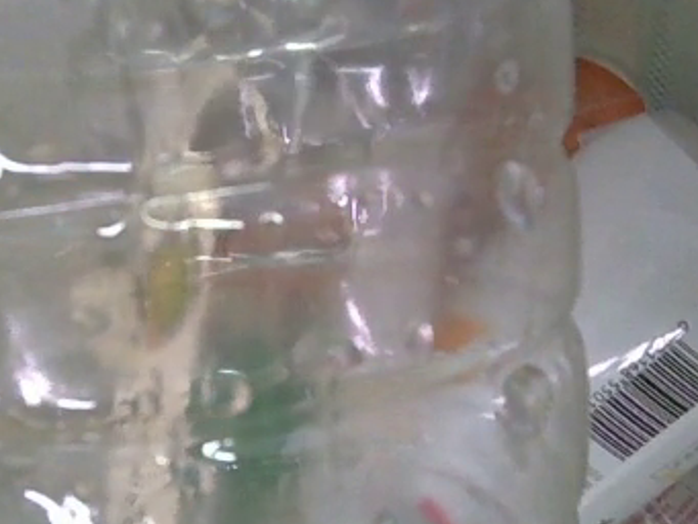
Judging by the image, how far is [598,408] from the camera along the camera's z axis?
165mm

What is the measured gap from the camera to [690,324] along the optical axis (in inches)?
6.16

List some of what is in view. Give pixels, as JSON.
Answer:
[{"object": "clear bottle", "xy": [224, 297]}]

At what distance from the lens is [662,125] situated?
0.561 ft

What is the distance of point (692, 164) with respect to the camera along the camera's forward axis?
16.2 cm

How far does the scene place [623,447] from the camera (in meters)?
0.167

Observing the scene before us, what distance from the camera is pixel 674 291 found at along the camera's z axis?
156mm

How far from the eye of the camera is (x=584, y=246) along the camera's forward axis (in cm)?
16.6

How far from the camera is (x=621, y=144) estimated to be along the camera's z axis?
0.171 m
